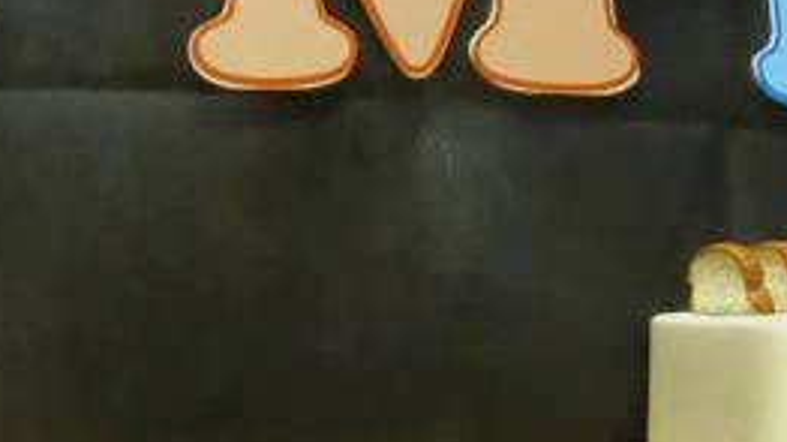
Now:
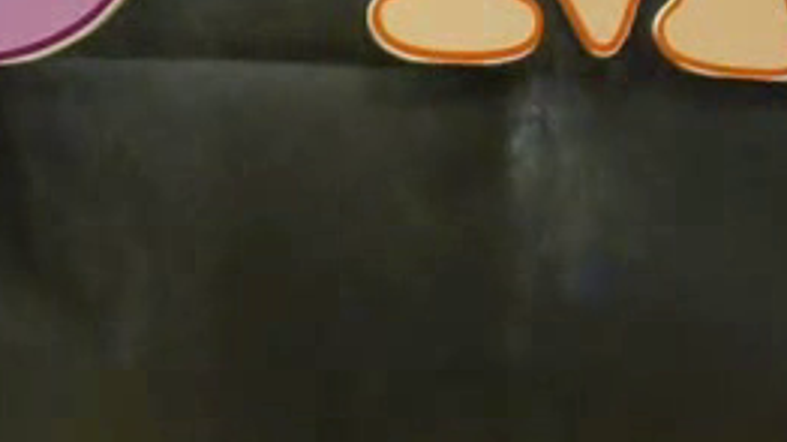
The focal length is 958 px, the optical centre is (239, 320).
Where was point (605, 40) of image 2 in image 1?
[419, 62]
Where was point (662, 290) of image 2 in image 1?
[478, 294]
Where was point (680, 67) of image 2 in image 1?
[496, 85]
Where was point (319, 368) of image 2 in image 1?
[154, 370]
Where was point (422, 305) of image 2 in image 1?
[246, 311]
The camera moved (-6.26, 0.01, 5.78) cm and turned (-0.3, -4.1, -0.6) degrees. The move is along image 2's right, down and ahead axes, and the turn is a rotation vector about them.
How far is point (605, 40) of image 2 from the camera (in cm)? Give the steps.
In image 1: (419, 62)
Lens distortion: too large to triangulate
Depth ≈ 56.3 cm
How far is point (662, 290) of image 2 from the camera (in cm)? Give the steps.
In image 1: (478, 294)
Lens distortion: too large to triangulate
Depth ≈ 59.0 cm
